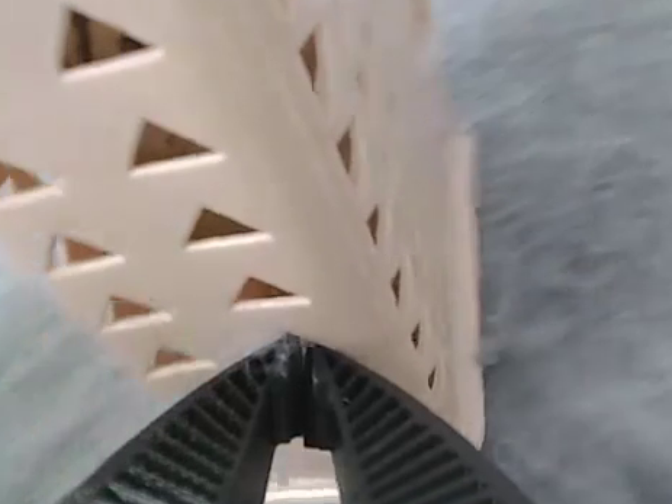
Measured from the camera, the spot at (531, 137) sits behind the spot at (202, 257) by 11.3 centimeters.
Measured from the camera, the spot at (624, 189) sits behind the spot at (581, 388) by 3.6 centimeters.
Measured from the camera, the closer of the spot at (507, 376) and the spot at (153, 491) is the spot at (153, 491).
